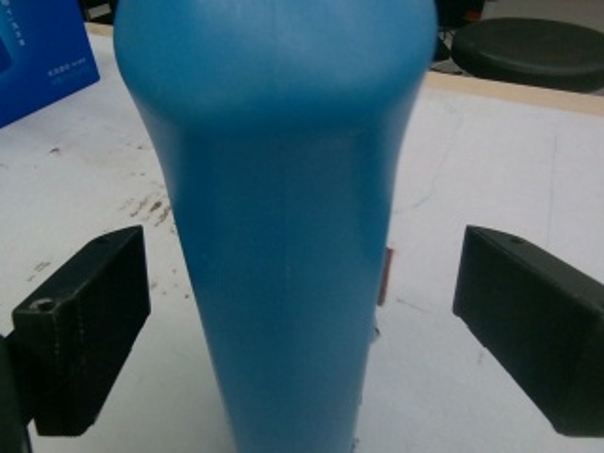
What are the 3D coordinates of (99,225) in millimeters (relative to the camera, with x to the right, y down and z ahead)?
(-135, -1, 261)

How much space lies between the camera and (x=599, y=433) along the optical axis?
2.93 inches

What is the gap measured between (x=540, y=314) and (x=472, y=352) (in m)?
0.131

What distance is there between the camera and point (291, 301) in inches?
2.77

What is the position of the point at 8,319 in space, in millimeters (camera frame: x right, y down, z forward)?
(-157, 50, 204)

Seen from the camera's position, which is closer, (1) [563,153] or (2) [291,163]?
(2) [291,163]

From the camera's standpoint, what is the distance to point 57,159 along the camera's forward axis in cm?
32.2

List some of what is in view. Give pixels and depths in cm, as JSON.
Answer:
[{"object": "bottle", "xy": [280, 206], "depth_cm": 5.7}]

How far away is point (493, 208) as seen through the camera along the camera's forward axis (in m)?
0.277

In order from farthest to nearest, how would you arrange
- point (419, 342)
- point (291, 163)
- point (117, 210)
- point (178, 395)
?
point (117, 210) > point (419, 342) > point (178, 395) > point (291, 163)

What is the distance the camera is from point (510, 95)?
0.405m

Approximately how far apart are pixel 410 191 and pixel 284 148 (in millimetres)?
252

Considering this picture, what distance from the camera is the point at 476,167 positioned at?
31.2 centimetres

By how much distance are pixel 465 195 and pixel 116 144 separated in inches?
10.93

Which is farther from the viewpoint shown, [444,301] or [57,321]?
[444,301]

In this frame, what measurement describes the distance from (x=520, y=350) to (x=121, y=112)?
15.55 inches

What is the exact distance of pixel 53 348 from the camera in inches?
2.41

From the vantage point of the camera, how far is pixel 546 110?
0.376m
